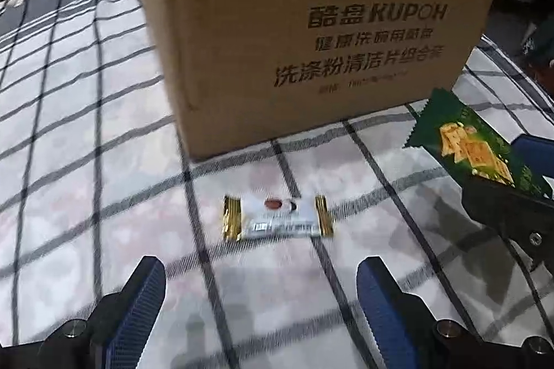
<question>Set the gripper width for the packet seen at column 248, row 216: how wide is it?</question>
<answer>Roughly 2.0 cm.</answer>
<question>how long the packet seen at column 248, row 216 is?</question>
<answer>Roughly 5.9 cm at its longest.</answer>
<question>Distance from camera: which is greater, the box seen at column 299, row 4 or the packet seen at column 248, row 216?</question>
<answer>The packet, I'd say.</answer>
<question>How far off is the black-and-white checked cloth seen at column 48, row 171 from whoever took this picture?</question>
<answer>20.1 cm, roughly.</answer>
